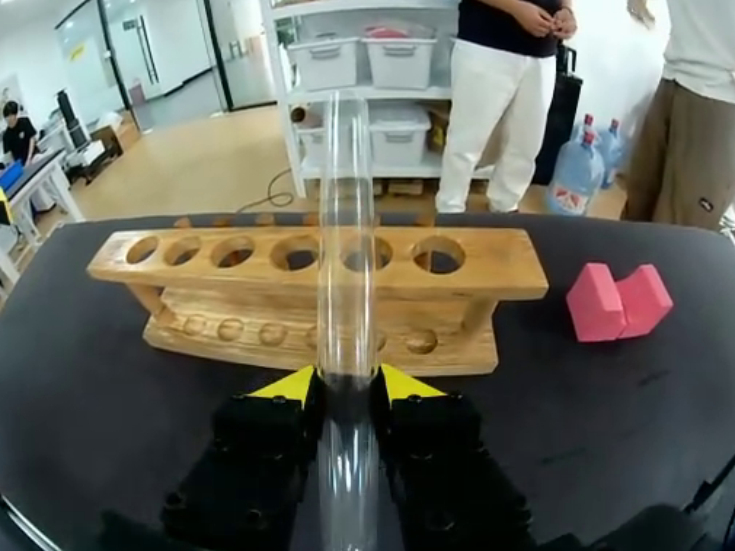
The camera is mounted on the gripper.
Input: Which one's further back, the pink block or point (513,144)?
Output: Point (513,144) is further away.
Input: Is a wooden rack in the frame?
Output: Yep
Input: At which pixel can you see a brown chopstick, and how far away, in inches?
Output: There isn't a brown chopstick in this view.
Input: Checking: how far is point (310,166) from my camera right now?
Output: Estimated at 58.5 in.
